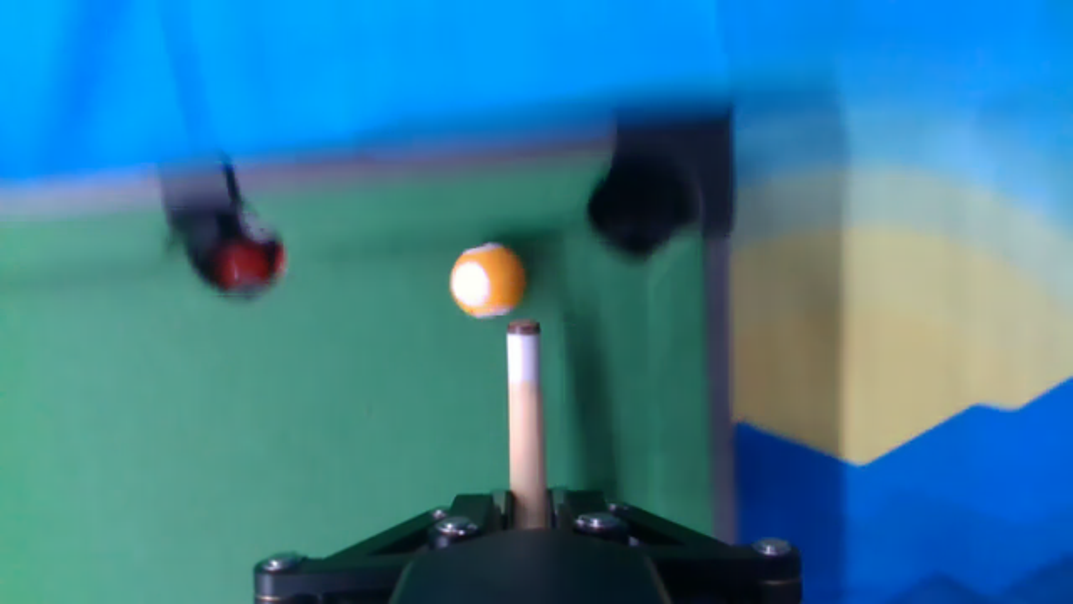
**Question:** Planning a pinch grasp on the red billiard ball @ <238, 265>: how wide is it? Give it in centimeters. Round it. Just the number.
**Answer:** 2

